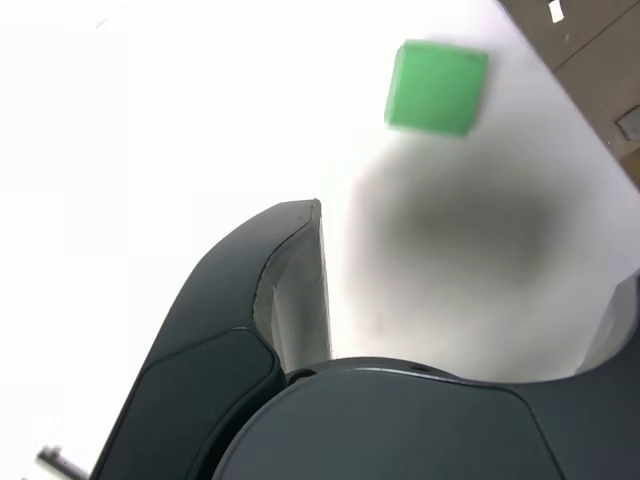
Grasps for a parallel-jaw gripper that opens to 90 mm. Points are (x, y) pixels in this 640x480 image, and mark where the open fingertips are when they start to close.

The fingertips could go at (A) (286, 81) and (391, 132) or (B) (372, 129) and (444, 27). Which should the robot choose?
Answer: B

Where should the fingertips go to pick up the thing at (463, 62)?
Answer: [[370, 82], [486, 100]]

